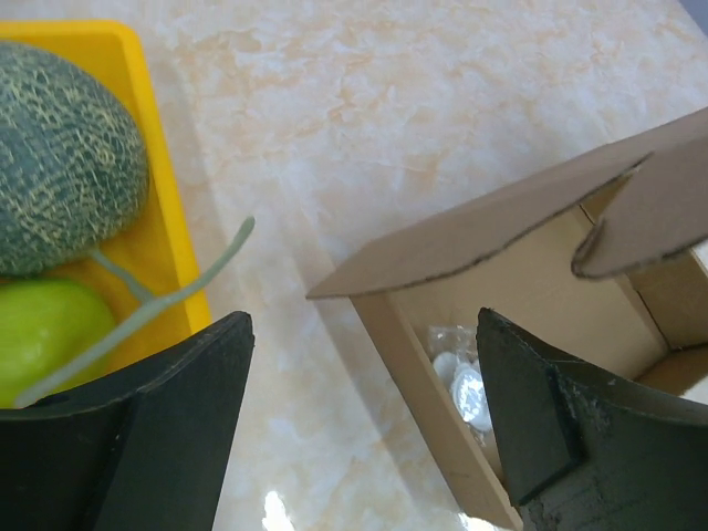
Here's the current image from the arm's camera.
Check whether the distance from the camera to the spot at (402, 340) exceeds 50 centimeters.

Nope.

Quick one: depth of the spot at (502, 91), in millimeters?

It's about 448 millimeters away.

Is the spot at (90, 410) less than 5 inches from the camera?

Yep.

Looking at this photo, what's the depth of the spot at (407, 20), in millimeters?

448 millimeters or so.

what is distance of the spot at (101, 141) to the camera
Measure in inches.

Around 8.2 inches.

